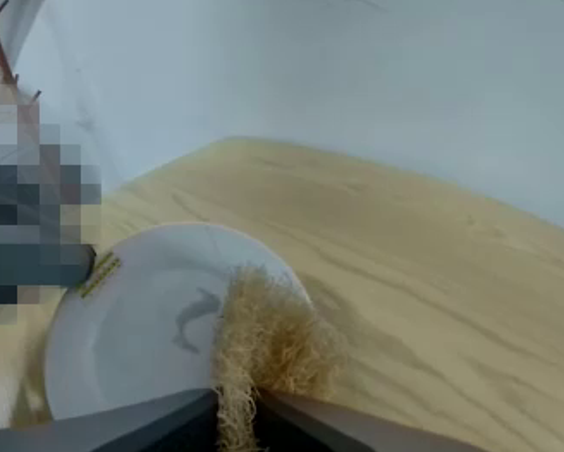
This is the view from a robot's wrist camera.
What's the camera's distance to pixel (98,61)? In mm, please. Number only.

600

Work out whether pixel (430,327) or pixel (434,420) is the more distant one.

pixel (430,327)

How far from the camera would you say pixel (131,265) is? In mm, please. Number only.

144

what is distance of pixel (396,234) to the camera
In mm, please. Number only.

240

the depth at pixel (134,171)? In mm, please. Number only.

830

